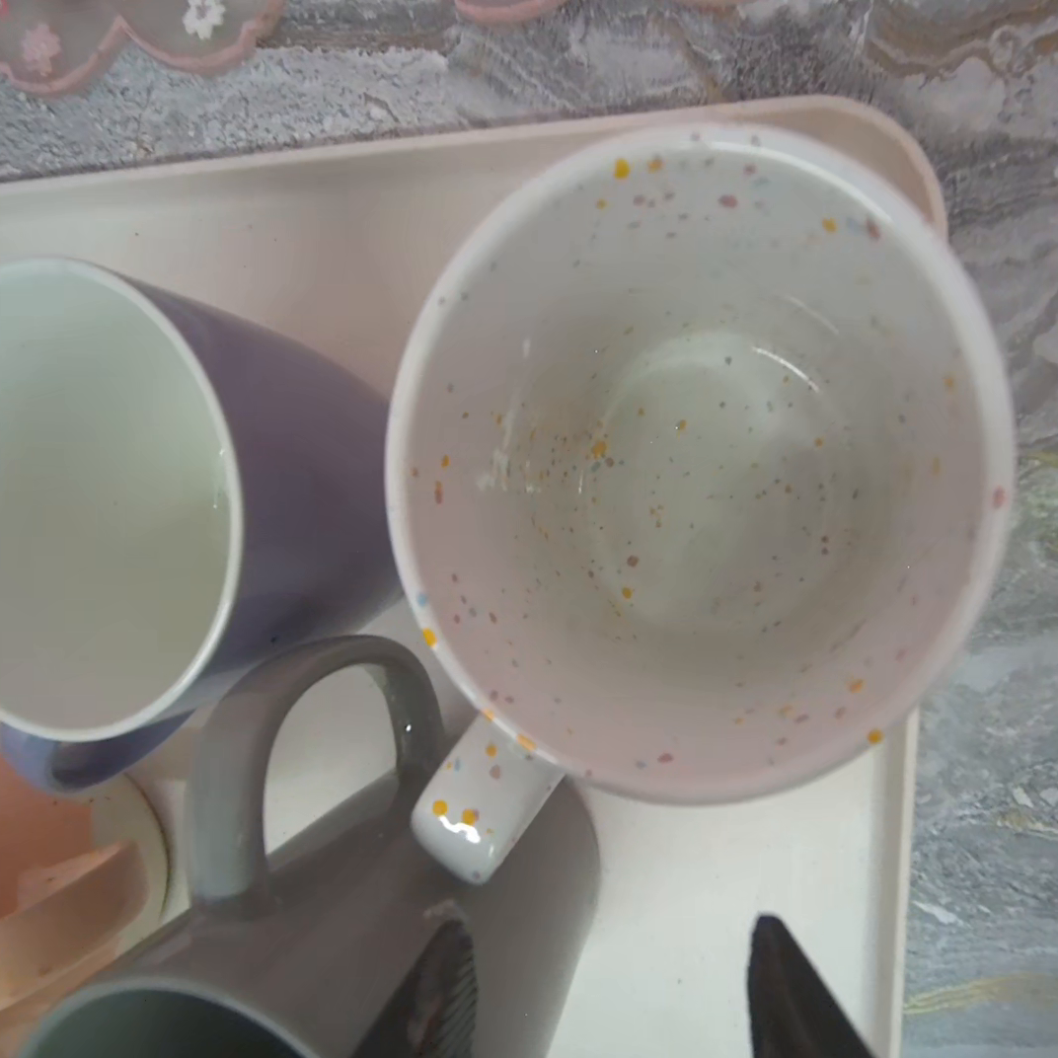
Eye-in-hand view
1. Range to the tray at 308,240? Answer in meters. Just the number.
0.20
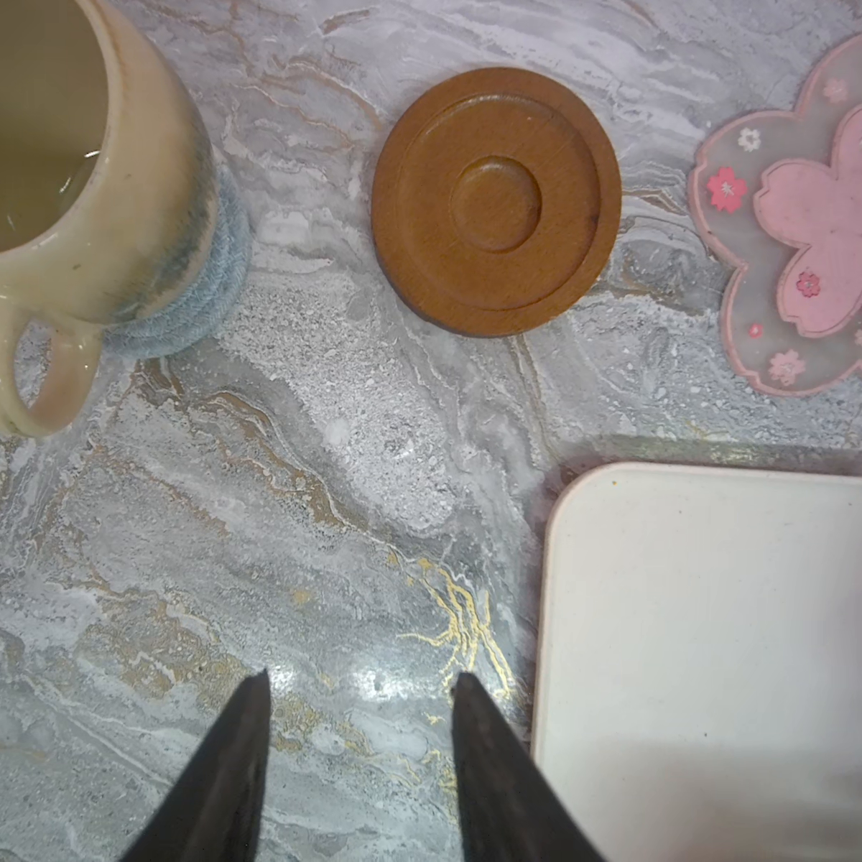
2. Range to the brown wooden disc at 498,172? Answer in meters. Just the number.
0.22
